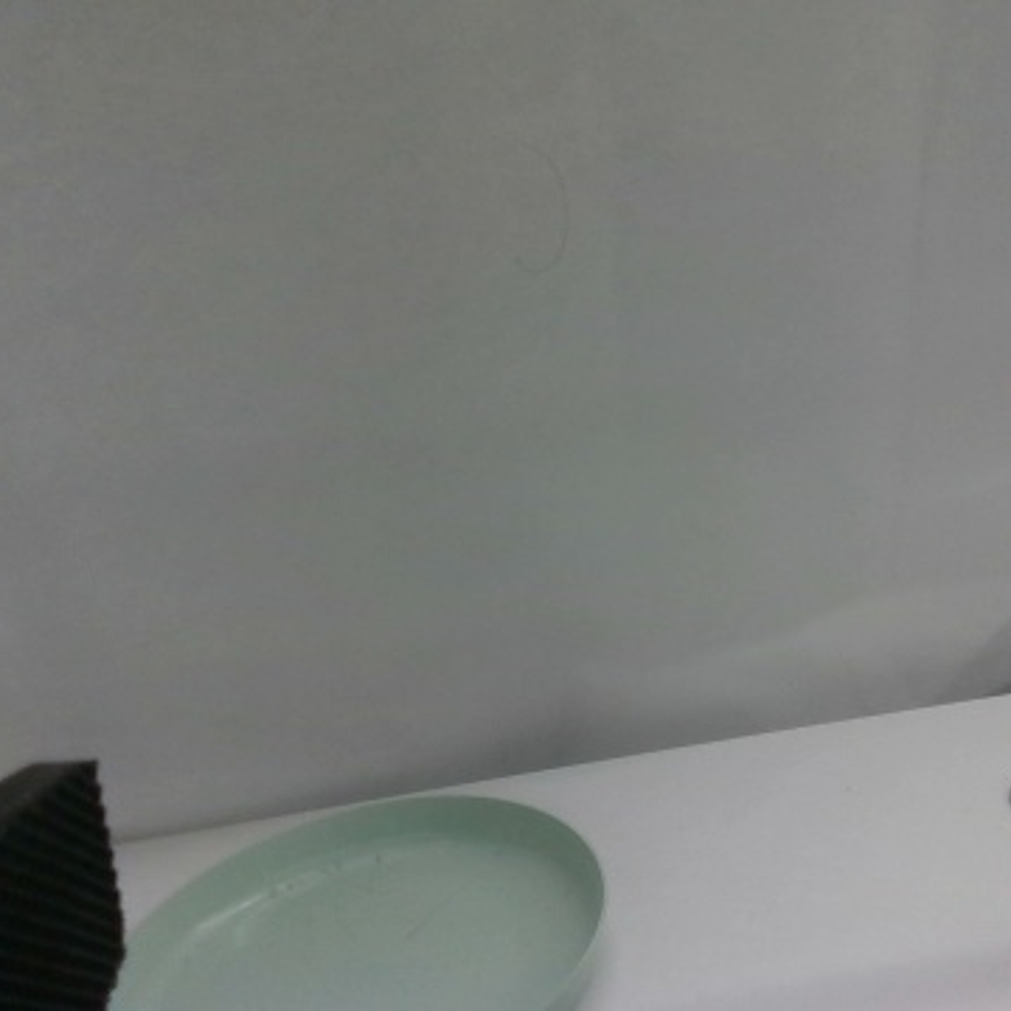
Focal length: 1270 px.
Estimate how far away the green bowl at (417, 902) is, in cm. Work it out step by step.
Physical size: about 18.0 cm
Opposite edges: (164, 904), (602, 904)
Apparent size = 602 - 164 = 438 px
Distance = focal length * physical size / apparent size = 1270 * 18.0 / 438 = 52.2 cm
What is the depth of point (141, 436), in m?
0.570
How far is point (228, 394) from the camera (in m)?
0.569
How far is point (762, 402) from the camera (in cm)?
59.8
